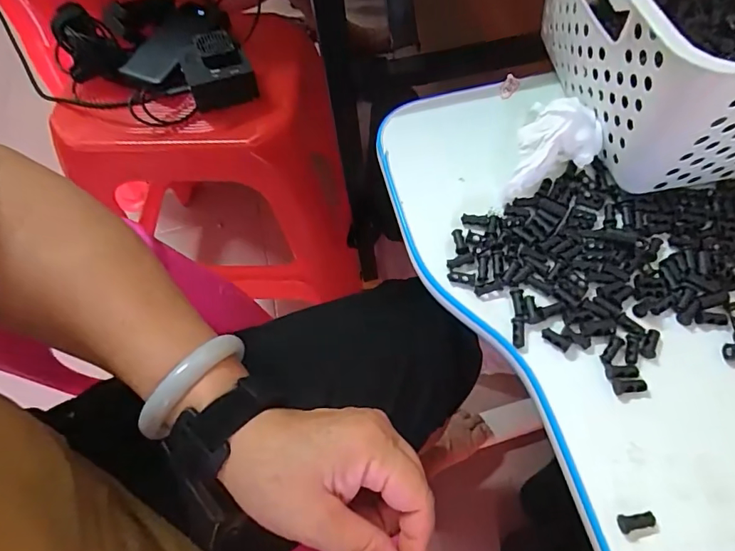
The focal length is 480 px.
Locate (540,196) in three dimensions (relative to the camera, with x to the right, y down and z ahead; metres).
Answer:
(0.114, -0.052, 0.309)

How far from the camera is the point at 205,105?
24.79 inches

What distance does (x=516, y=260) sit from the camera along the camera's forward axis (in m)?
0.29

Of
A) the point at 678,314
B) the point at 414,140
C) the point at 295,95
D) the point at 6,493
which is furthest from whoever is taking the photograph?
the point at 295,95

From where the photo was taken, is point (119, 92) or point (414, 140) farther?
point (119, 92)

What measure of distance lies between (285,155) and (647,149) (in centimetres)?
47.9

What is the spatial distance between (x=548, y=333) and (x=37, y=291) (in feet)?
0.95

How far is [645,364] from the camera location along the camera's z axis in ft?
0.84

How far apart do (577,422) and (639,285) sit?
9.1cm

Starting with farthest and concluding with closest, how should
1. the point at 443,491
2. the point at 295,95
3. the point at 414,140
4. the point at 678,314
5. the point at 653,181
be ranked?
the point at 443,491, the point at 295,95, the point at 414,140, the point at 653,181, the point at 678,314

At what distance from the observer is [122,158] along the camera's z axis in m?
0.64

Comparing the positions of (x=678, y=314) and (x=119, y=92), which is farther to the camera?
(x=119, y=92)

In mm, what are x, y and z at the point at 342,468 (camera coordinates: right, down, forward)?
(-11, 92, 234)

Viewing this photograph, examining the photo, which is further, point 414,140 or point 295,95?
point 295,95

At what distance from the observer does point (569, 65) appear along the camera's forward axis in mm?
329

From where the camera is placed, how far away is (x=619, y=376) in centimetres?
25.3

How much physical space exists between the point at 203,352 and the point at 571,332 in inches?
8.07

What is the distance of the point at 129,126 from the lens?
2.075 feet

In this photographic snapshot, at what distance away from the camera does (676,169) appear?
0.922 ft

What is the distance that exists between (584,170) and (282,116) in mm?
423

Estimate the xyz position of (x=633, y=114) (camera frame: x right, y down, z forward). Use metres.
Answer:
(0.154, -0.093, 0.268)

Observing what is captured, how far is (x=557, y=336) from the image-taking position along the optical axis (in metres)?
0.27

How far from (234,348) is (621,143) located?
0.874 ft
